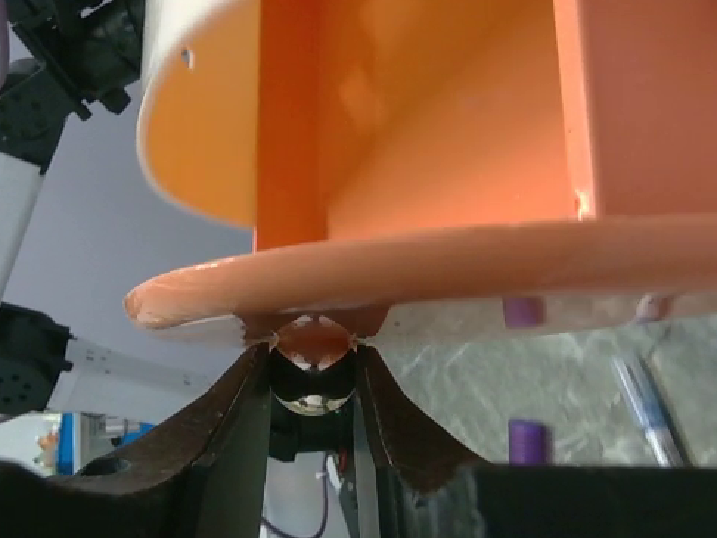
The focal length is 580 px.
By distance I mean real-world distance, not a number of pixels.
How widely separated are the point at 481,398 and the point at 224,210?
0.968 ft

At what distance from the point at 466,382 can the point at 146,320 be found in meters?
0.401

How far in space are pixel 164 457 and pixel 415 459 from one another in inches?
1.30

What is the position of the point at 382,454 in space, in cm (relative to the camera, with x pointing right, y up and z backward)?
(0.3, -2.5, -7.8)

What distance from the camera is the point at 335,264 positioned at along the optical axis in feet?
0.250

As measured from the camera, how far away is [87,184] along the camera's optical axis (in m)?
0.733

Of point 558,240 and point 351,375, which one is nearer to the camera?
point 558,240

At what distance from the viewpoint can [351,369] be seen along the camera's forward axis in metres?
0.135

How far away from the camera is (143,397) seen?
0.589 metres

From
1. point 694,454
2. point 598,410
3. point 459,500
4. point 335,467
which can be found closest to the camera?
point 459,500

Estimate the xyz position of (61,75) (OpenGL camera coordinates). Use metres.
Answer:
(-0.220, 0.143, -0.421)

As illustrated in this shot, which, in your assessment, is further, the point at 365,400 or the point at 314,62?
the point at 314,62

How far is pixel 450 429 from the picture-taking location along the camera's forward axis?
1.614 feet

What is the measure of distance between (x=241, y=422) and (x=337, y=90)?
0.545 ft

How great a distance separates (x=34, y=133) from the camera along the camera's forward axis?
427 millimetres

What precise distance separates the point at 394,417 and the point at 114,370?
54.4 cm

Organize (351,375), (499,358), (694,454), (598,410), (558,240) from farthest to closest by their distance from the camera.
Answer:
(499,358), (598,410), (694,454), (351,375), (558,240)

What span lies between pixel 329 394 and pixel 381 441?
0.156ft

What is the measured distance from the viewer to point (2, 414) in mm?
517

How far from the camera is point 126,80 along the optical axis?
445mm

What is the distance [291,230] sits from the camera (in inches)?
9.40

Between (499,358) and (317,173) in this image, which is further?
(499,358)

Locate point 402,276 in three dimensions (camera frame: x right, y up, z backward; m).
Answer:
(0.005, -0.001, -0.074)
